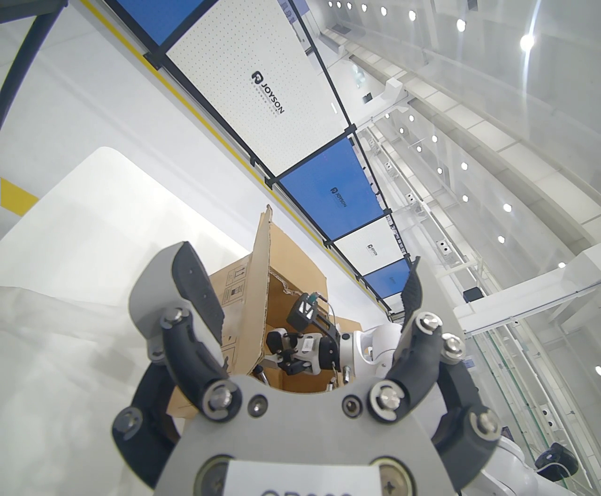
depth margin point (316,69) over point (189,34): 0.35 meters
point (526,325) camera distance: 5.34 meters
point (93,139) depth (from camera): 1.03 meters
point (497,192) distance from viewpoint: 5.31 meters
